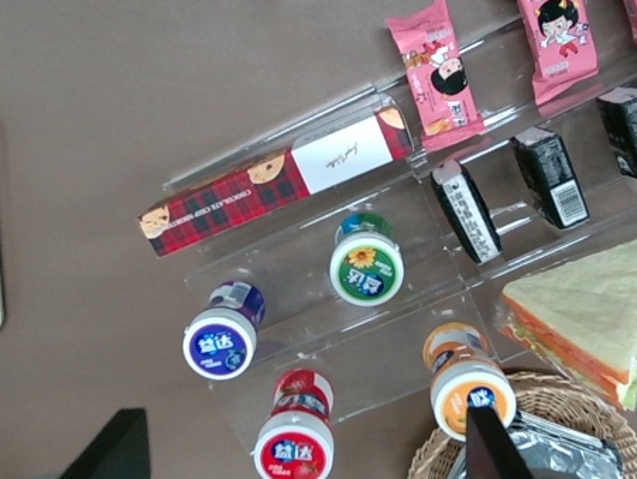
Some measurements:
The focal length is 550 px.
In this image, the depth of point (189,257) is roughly 59.0 cm.
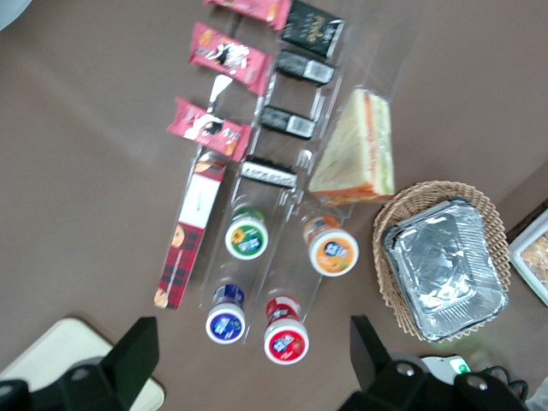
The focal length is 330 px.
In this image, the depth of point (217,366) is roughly 66.8 cm.
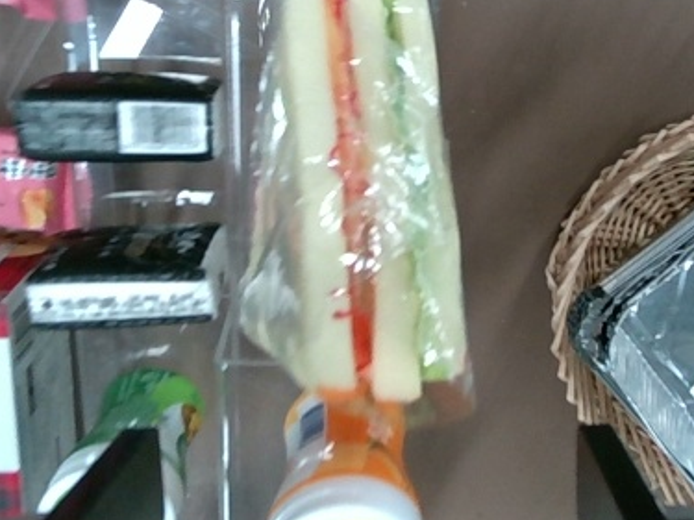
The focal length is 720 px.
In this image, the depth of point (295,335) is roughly 19.4 cm.
